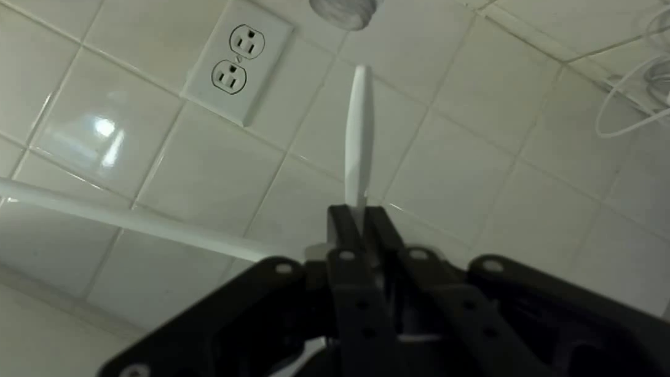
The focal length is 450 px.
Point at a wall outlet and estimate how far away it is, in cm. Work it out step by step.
Location: (237, 58)
Edges: (214, 111), (265, 10)
Span in pixels = sqrt((265 - 214)**2 + (111 - 10)**2) = 113 px
Real span ~ 11.1 cm
Distance = focal length * real span / span in pixels = 450 * 11.1 / 113 = 44.2 cm
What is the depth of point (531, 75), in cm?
47.9
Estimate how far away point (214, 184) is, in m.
0.445
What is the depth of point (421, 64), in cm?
46.4
